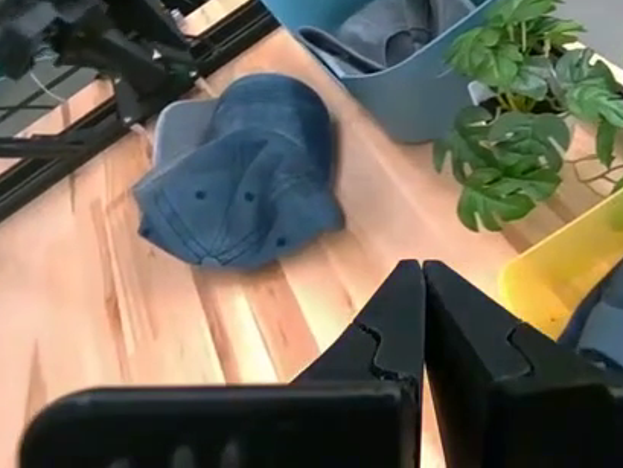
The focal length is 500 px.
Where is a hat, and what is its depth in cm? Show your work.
Pixel: (235, 195)
Edge pixels: (136, 185), (333, 161)
Span in the image = √((333 − 136)² + (185 − 161)²) = 198 px
Physical span ≈ 20.2 cm
Depth = focal length × physical span ÷ span in the image = 500 × 20.2 ÷ 198 = 51.0 cm
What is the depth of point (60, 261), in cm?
60.4
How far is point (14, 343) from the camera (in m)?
0.554
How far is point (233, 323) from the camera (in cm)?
46.1
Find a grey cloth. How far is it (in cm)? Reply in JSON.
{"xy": [418, 9], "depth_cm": 54.5}
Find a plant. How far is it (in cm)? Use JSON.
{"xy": [504, 145], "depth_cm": 34.6}
